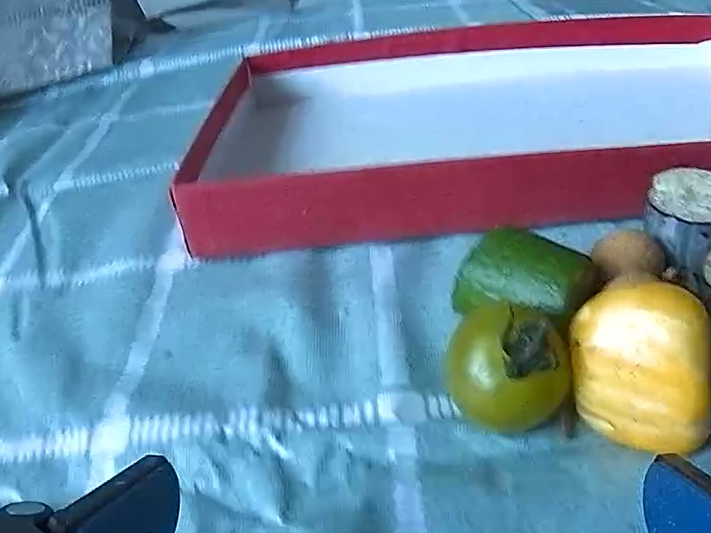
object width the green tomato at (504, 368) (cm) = 3.2
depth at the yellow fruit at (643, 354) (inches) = 6.8
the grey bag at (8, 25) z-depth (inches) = 20.5
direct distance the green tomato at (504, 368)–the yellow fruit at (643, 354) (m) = 0.035
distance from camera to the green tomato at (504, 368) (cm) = 17.7
